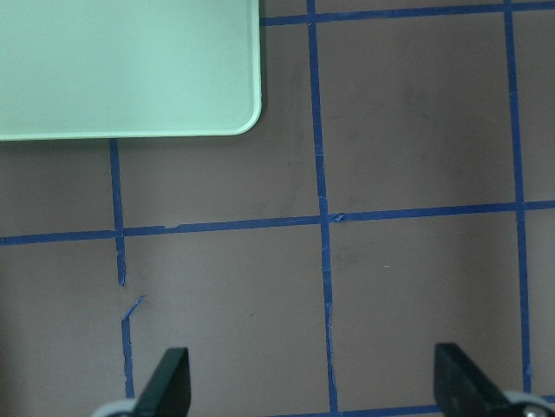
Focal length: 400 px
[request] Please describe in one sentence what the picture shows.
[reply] The picture shows a grey surface marked with a grid of blue lines, with part of a light-green tray at the upper left and two dark gripper fingers at the bottom edge.
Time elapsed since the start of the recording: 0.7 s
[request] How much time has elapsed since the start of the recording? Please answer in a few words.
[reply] 0.7 seconds
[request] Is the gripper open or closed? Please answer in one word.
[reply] Open
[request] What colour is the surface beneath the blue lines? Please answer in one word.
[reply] Grey
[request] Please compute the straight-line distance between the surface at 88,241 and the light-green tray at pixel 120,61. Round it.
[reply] approx. 22 cm
